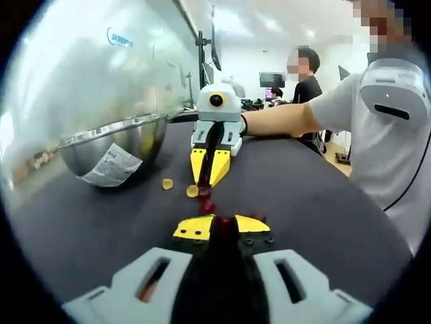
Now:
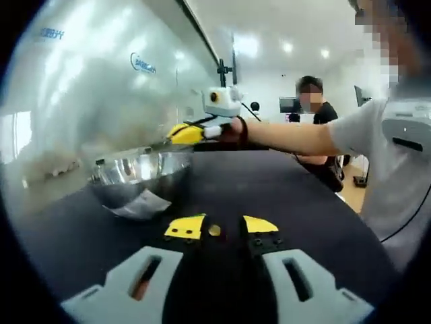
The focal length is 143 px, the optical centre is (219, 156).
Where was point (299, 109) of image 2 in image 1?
[281, 83]
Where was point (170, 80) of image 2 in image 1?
[147, 55]
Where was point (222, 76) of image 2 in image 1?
[201, 49]
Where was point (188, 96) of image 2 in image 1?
[167, 72]
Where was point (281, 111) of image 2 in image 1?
[261, 85]
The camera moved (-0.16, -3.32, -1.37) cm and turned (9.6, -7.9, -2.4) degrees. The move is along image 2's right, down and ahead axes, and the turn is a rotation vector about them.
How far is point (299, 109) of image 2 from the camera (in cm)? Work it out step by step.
In image 1: (281, 83)
Lens distortion: too large to triangulate
Depth by eye ~ 281.7 cm
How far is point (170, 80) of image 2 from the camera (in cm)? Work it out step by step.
In image 1: (147, 55)
Lens distortion: too large to triangulate
Depth by eye ~ 94.1 cm
